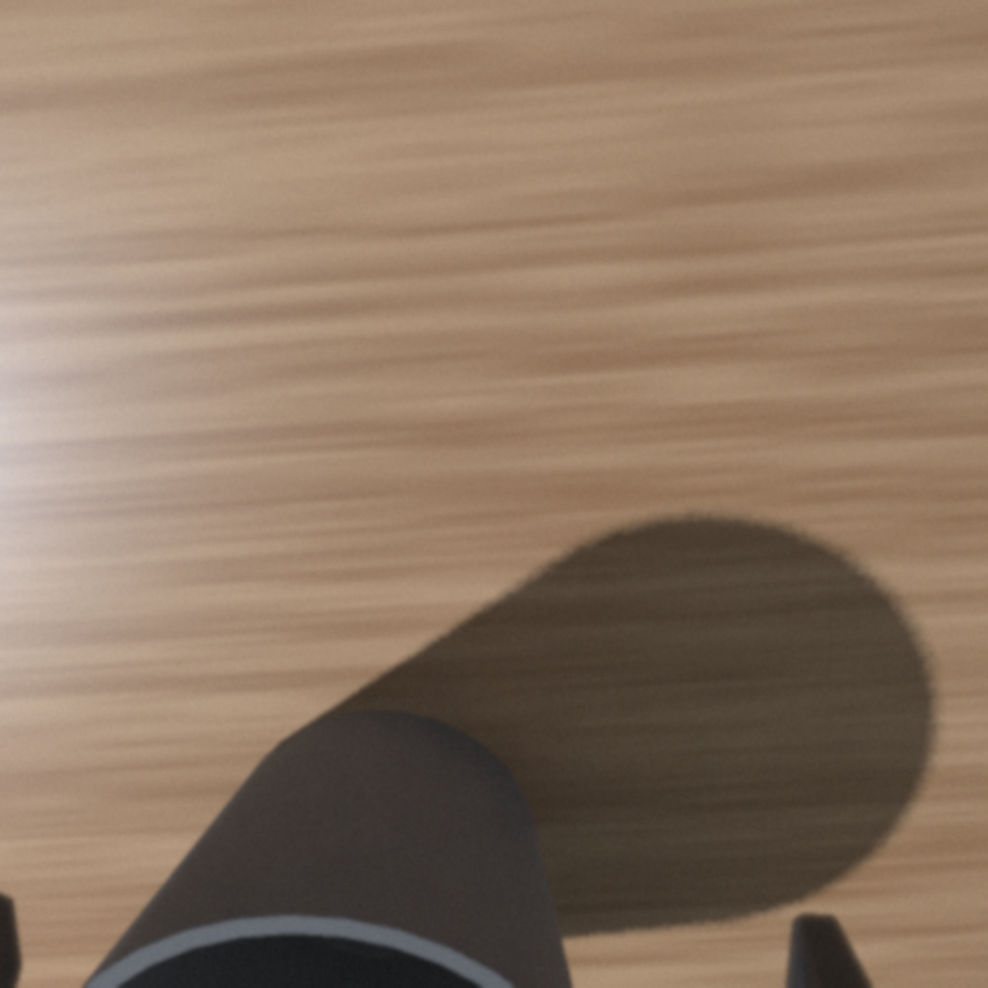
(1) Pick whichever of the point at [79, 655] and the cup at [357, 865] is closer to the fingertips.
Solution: the cup at [357, 865]
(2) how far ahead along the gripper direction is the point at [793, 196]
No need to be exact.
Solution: 136 millimetres
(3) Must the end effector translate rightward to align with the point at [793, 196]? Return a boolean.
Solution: true
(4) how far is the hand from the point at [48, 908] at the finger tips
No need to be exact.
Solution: 205 millimetres
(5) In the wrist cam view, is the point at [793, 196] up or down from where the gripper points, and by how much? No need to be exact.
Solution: 43 millimetres up
